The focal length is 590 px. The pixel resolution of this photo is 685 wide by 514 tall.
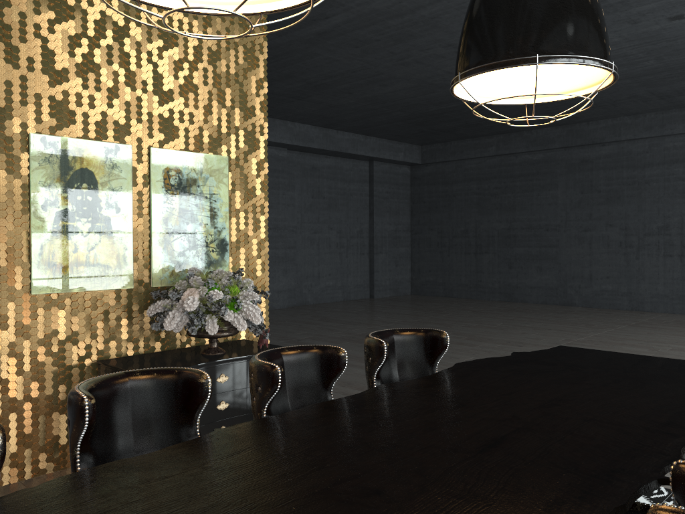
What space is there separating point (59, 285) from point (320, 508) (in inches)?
128

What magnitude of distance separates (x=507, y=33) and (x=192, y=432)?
6.02 feet

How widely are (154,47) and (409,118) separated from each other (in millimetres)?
9317

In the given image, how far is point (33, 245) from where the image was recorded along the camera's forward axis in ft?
12.9

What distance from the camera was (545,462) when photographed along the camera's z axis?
1741 millimetres

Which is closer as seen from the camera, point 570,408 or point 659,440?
point 659,440

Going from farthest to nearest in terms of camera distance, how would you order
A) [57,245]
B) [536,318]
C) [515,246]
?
[515,246], [536,318], [57,245]

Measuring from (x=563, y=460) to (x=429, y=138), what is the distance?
14.7 meters

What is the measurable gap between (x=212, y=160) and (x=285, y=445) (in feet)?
11.3

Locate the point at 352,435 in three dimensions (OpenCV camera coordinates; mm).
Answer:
(33, 619, 1992)

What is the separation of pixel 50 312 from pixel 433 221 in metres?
13.8

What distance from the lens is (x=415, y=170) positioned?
17461 millimetres

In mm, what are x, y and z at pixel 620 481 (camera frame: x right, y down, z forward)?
(749, 621, 1598)

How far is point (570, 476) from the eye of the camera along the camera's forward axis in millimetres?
1635

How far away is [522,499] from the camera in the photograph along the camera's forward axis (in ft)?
4.89

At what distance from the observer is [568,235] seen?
14293mm

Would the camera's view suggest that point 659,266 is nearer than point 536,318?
No

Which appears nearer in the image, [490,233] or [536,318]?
[536,318]

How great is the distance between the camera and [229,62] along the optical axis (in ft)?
16.7

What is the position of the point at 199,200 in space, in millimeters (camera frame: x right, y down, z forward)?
(-1172, -413, 4847)

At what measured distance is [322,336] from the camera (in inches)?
388

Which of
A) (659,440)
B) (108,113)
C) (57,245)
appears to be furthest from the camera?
(108,113)

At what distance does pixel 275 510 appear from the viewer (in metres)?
1.43
